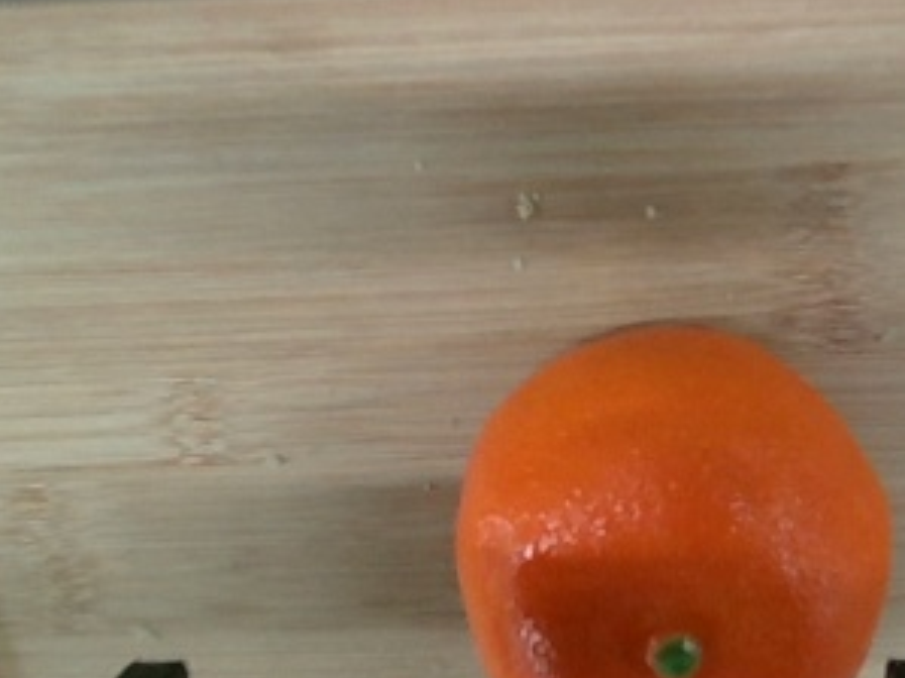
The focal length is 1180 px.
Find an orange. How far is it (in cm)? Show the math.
Position in the image: (676, 534)
Opposite edges: (458, 549), (888, 549)
Apparent span = 888 - 458 = 430 px
True span: about 7.0 cm
Depth = focal length * true span / apparent span = 1180 * 7.0 / 430 = 19.2 cm
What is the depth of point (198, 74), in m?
0.212
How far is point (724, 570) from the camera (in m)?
0.176
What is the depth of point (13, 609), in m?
0.239
